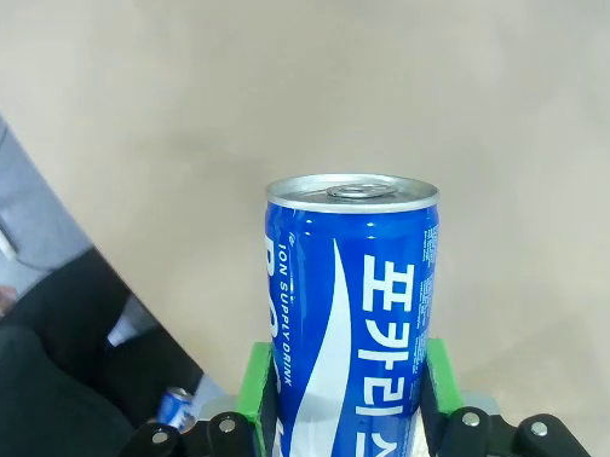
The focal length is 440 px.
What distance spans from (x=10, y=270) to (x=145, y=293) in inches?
62.33

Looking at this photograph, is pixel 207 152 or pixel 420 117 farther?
pixel 207 152

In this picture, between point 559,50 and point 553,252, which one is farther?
point 553,252

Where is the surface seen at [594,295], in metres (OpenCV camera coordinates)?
(0.296, 0.066, 0.378)

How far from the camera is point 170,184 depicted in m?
0.42

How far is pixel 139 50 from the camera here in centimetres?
38.5

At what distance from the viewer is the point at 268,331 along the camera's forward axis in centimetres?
46.0

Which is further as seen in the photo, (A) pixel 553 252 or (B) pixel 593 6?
(A) pixel 553 252

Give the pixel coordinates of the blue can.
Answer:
[350, 295]

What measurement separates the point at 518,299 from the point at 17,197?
178.5 cm

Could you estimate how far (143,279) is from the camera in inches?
18.40

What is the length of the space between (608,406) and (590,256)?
0.22 m

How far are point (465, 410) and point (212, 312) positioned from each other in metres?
0.39

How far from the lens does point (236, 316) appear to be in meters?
0.46

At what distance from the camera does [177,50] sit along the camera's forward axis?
1.243 feet

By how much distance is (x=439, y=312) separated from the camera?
41.7 centimetres

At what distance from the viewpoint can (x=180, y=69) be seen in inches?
15.15

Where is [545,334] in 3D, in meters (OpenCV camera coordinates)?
(0.250, 0.109, 0.402)
